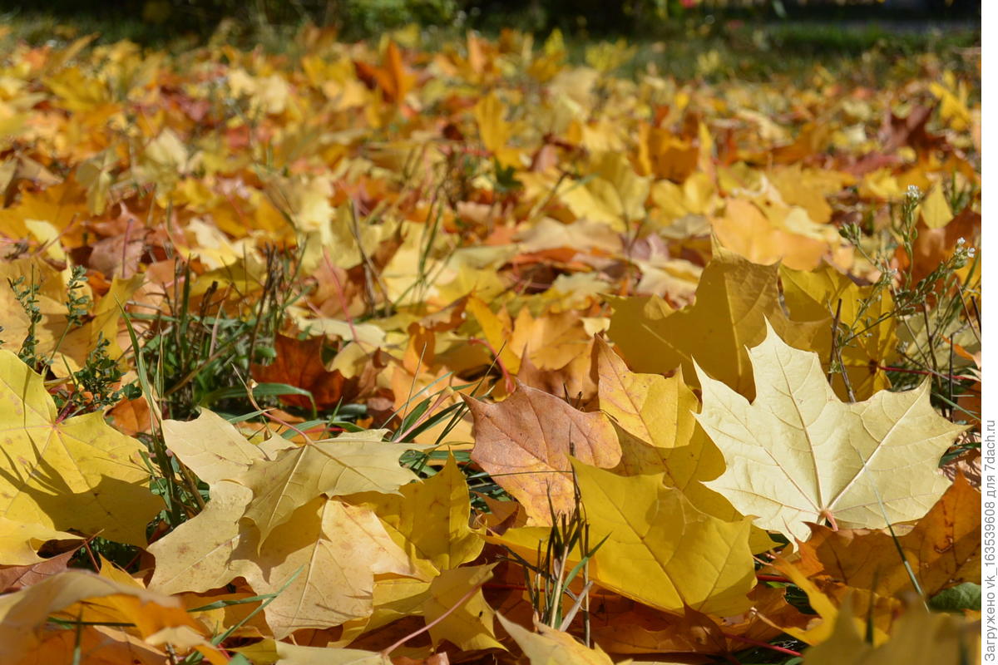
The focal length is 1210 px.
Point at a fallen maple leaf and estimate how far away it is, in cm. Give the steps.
Pixel: (822, 448)
Opposite edges: (699, 418), (944, 478)
Apparent span = √((944 - 699)² + (478 - 418)²) = 252 px
Real span ≈ 12.0 cm
Depth = focal length · real span / apparent span = 1210 · 12.0 / 252 = 57.6 cm
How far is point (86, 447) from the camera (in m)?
0.601
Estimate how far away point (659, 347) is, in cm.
68.9
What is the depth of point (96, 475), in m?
0.599
